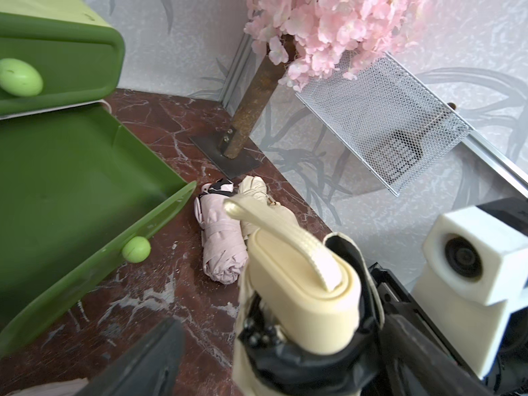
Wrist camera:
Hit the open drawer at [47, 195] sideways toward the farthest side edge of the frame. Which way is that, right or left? Right
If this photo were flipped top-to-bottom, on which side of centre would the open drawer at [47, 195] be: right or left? Left
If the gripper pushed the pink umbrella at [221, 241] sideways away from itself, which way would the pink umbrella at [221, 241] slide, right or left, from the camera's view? Left
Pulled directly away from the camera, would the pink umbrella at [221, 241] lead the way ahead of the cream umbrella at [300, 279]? Yes
